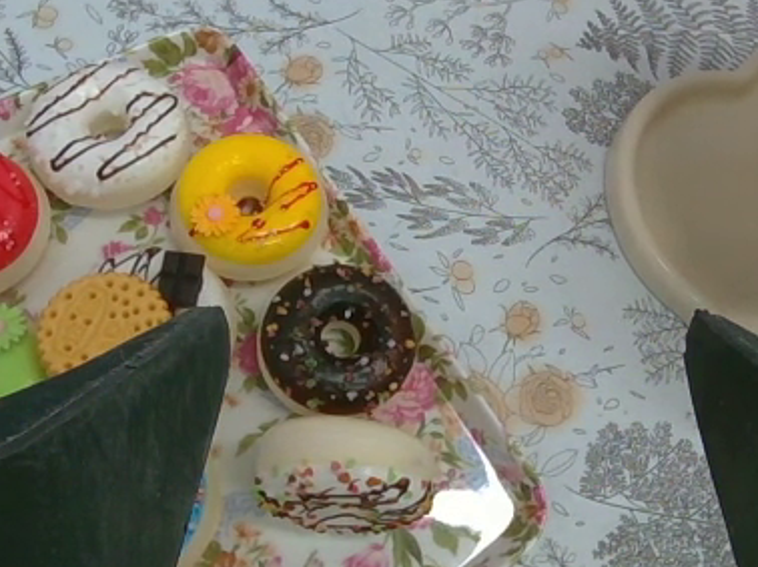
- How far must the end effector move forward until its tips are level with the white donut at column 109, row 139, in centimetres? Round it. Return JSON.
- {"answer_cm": 17}
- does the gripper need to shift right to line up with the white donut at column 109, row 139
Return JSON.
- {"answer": false}
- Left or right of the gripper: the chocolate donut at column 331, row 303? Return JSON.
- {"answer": "left"}
